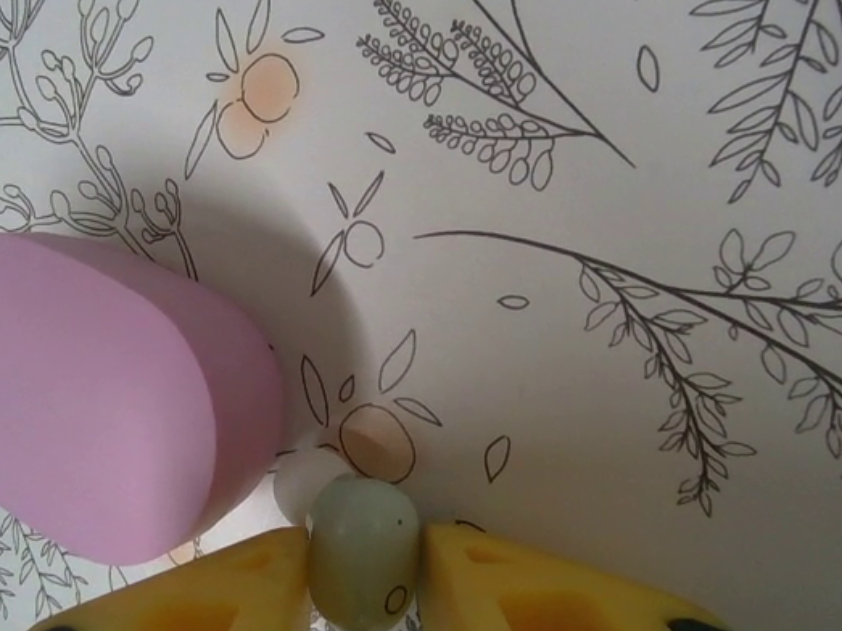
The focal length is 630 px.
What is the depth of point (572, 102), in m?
0.082
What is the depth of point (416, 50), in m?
0.090
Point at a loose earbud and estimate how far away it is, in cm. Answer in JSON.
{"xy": [361, 548], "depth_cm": 8.7}
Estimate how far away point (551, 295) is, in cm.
8.5
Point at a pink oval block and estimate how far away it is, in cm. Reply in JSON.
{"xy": [92, 396], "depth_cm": 8.4}
